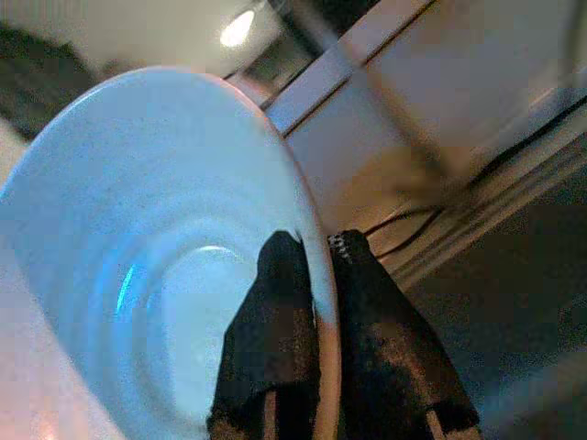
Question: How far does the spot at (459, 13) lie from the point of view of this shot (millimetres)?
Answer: 399 mm

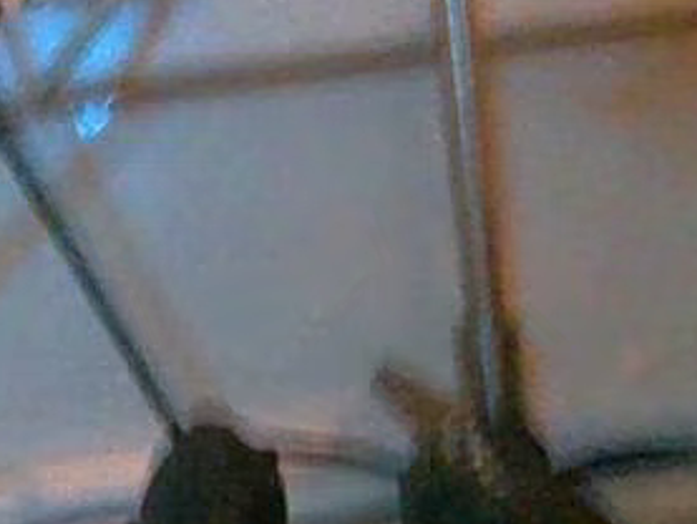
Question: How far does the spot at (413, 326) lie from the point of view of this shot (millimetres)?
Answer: 444 mm

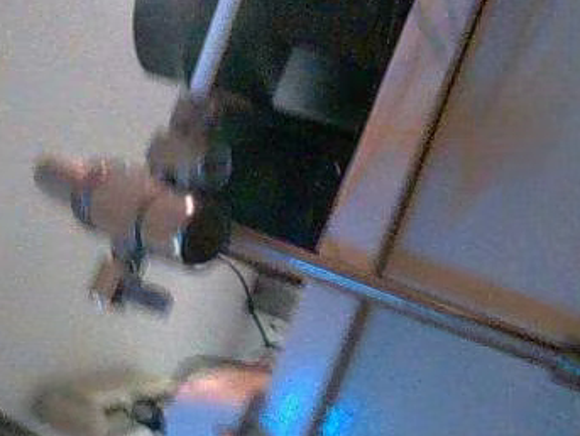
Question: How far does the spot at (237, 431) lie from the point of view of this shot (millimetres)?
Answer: 414 mm

